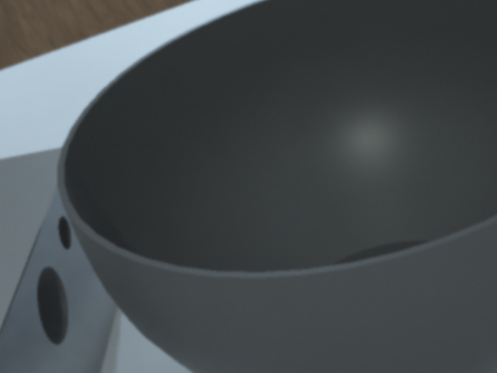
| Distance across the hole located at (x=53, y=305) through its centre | 2.8 centimeters |
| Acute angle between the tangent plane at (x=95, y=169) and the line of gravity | 4° |
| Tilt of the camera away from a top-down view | 59° |
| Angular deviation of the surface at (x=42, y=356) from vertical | 0° |
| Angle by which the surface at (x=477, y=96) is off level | 66° |
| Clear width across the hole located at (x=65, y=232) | 1.3 centimeters |
